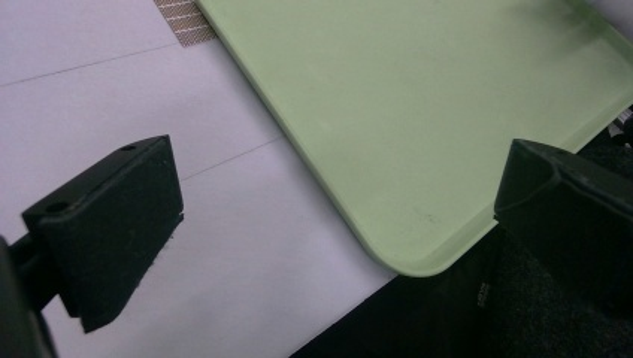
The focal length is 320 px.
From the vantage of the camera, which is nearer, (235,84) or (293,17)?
(235,84)

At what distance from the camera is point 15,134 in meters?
0.162

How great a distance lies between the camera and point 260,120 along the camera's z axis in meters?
0.204

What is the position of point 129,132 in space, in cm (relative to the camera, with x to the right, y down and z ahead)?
(-10.3, -2.6, 17.8)

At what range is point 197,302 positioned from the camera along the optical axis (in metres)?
0.152

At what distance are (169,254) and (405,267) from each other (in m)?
0.121

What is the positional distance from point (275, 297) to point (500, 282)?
0.178 m

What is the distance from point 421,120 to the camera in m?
0.233

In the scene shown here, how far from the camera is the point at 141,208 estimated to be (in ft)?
0.236

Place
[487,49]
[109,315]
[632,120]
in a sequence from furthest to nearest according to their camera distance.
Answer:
[632,120] → [487,49] → [109,315]

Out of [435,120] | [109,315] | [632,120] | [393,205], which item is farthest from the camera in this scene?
[632,120]

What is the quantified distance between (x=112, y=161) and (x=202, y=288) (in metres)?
0.102

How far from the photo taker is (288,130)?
0.636ft

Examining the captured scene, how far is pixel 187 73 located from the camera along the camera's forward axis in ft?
0.670

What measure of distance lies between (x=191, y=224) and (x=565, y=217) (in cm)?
15.4

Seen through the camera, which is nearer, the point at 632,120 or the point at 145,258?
the point at 145,258

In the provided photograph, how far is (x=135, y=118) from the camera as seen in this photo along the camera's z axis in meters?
0.183

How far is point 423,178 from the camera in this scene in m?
0.212

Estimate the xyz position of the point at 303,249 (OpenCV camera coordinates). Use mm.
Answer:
(-6, 39, 176)

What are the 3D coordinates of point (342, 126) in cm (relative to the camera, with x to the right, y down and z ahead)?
(1.8, -3.4, 21.3)

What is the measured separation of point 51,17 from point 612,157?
42.7cm

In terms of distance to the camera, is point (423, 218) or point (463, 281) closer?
point (423, 218)
